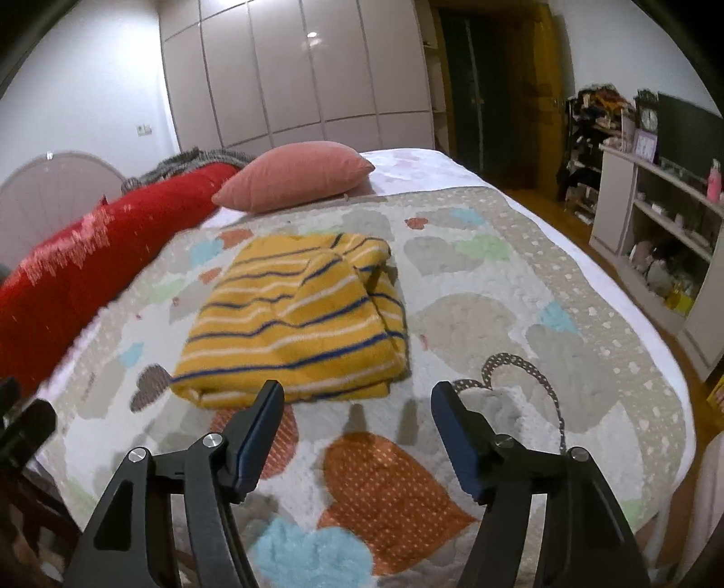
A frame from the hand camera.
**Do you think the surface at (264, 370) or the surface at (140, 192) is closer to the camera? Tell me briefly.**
The surface at (264, 370) is nearer the lens.

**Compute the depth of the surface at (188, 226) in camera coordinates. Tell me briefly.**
It's roughly 0.713 meters from the lens.

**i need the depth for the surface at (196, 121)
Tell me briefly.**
Approximately 1.646 meters.

